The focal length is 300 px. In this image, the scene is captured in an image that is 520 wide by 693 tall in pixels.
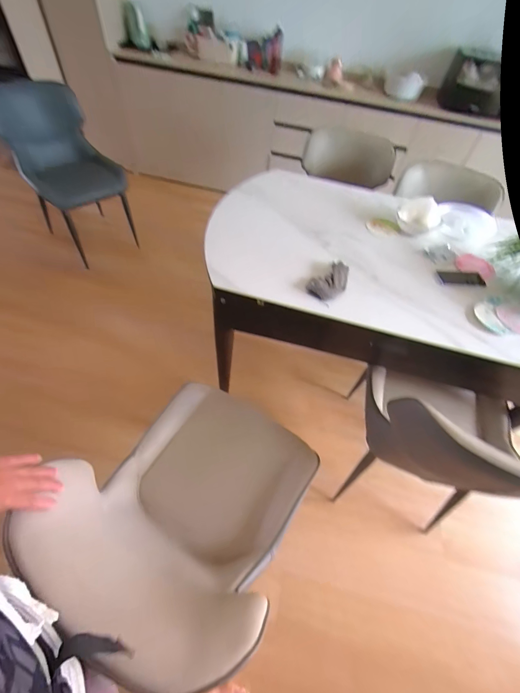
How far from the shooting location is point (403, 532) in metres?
1.172

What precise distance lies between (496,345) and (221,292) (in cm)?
75.7

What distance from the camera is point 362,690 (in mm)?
914

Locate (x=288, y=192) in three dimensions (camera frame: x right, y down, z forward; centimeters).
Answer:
(12.2, -65.0, 127.6)

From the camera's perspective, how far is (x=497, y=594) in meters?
1.049

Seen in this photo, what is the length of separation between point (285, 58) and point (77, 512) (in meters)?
2.717

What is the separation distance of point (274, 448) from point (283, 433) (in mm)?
53

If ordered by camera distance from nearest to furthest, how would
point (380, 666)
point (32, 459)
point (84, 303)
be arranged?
point (32, 459)
point (380, 666)
point (84, 303)

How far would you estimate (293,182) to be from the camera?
4.225 ft

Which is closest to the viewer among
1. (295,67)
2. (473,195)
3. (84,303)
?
(473,195)

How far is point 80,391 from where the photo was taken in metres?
1.401

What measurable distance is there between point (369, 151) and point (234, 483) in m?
1.697

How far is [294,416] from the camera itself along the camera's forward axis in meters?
1.493

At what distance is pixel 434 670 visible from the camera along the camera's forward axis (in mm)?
942

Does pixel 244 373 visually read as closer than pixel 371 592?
No

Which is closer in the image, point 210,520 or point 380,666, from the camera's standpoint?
point 210,520

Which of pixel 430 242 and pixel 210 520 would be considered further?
pixel 430 242

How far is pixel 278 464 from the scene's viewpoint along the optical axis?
0.917m

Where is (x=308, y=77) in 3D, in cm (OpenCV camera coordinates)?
(32.3, -179.9, 202.7)

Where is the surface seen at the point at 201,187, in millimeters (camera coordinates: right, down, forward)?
(-483, -1325, 2527)

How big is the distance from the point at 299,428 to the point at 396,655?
802 mm

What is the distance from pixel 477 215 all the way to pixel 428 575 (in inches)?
52.08

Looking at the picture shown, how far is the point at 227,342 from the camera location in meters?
1.033
